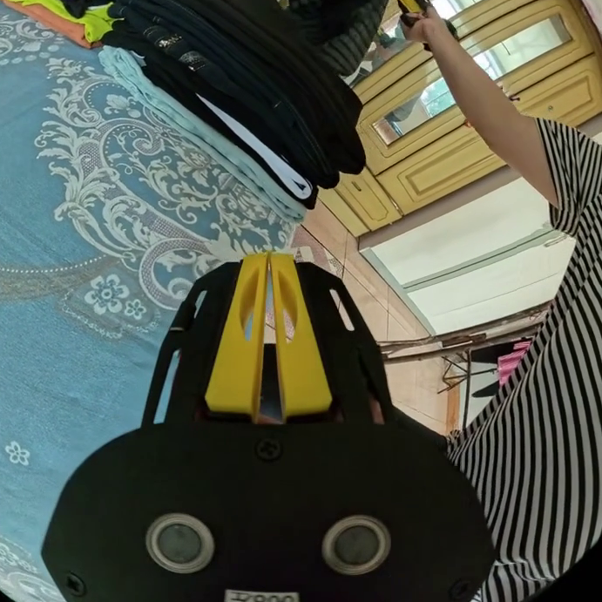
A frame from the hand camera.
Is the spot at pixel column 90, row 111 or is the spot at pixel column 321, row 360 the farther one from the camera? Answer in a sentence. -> The spot at pixel column 90, row 111 is farther.
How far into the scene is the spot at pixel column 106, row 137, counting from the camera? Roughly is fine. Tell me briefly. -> 26 cm or so.
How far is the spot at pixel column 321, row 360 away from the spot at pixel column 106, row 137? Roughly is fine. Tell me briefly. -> Roughly 47 cm.
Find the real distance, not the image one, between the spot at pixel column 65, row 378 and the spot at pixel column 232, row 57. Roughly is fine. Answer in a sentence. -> My estimate is 53 cm.
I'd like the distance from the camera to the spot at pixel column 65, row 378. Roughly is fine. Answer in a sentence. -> The spot at pixel column 65, row 378 sits about 19 cm away.
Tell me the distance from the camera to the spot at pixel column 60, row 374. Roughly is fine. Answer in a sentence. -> The spot at pixel column 60, row 374 sits about 19 cm away.
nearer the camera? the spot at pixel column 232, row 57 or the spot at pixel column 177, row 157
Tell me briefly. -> The spot at pixel column 232, row 57, it seems.
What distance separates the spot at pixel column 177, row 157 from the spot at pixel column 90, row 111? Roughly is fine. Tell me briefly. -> 20 cm or so.
